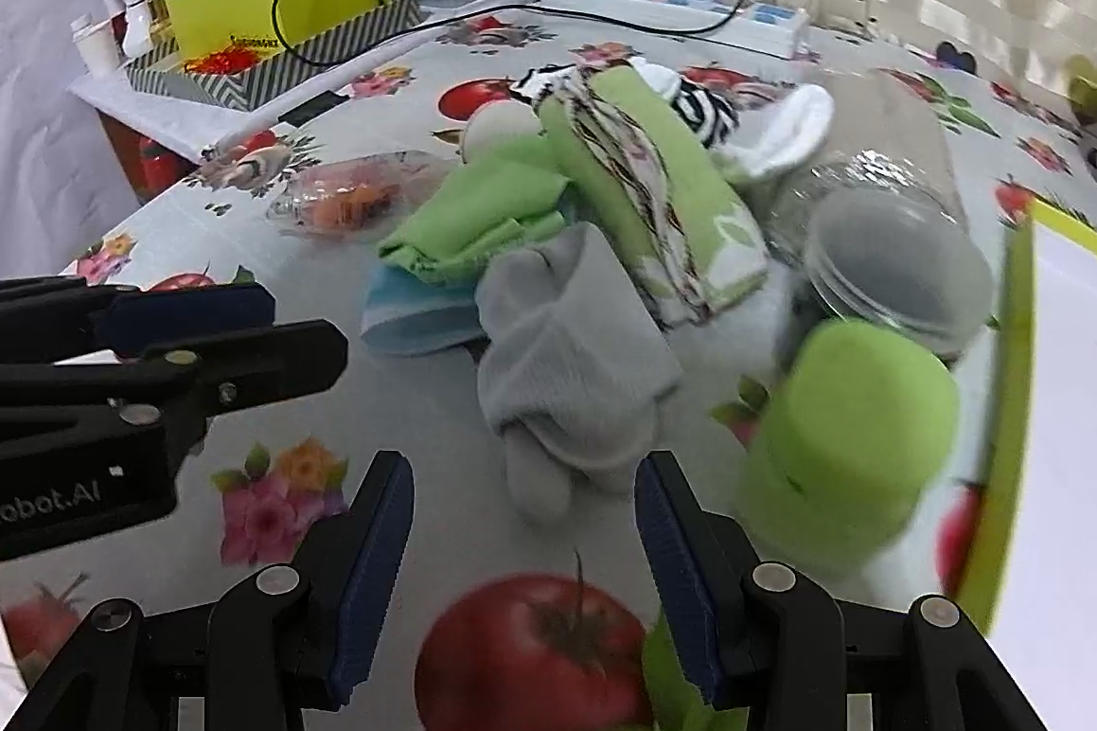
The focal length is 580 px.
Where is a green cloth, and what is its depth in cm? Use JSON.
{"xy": [499, 204], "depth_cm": 20.5}
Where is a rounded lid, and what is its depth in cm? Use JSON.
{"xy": [888, 259], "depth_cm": 15.6}
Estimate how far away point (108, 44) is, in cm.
67.9
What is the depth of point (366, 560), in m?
0.084
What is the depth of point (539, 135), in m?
0.238
